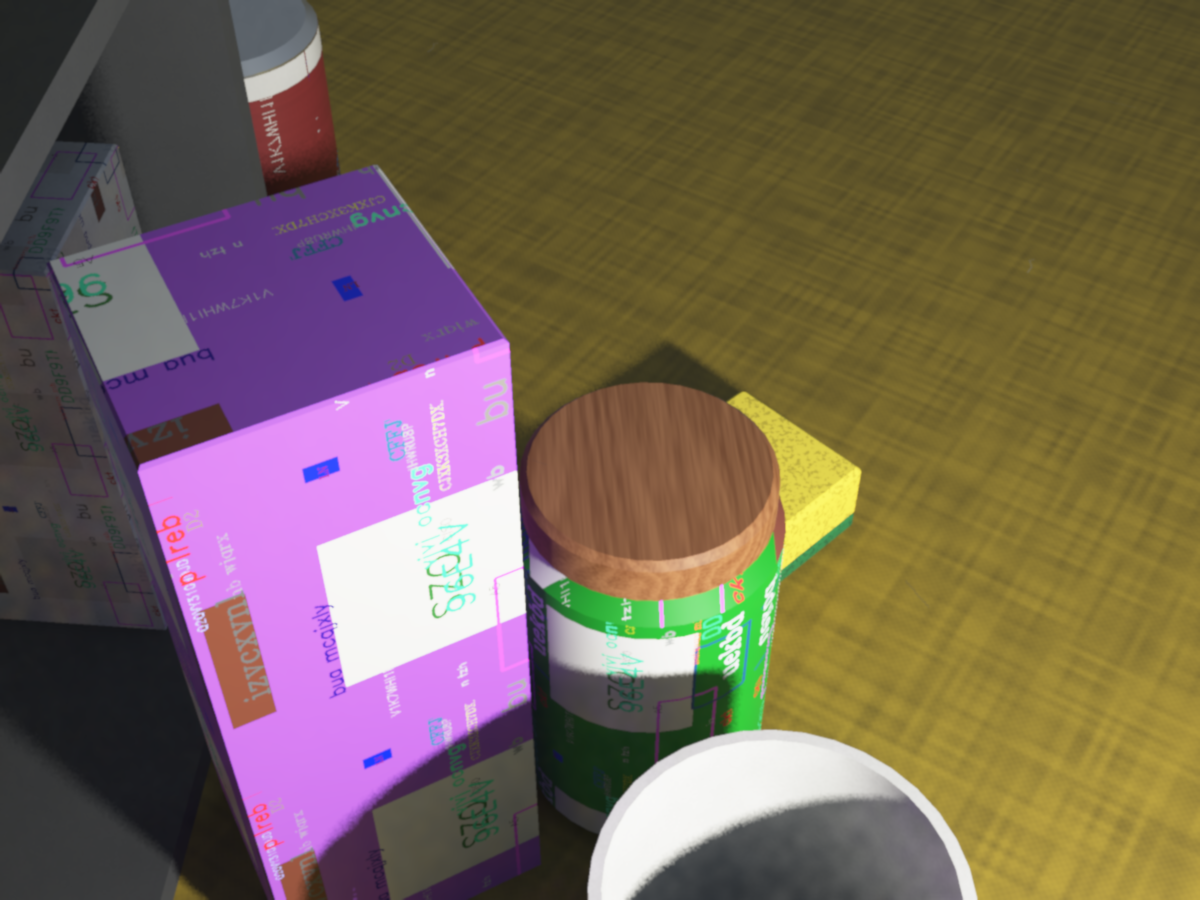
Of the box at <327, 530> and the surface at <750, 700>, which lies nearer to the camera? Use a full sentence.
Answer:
Of the box at <327, 530> and the surface at <750, 700>, the lower depth value goes to the box at <327, 530>.
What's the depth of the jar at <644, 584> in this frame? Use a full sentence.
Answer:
The distance between the lens and the jar at <644, 584> is 0.372 meters.
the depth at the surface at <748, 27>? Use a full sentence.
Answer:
The surface at <748, 27> lies at roughly 0.795 meters from the camera.
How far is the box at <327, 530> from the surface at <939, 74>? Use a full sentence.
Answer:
In the real scene, the box at <327, 530> and the surface at <939, 74> are separated by 0.542 meters, point to point.
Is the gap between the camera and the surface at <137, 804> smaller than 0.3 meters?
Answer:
No
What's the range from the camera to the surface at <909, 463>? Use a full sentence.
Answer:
From the lens, the surface at <909, 463> is about 0.573 meters away.
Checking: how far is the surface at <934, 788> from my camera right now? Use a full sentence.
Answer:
From where the picture was taken, the surface at <934, 788> is about 0.474 meters away.
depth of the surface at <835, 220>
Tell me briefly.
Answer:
The surface at <835, 220> sits 0.678 meters from the camera.
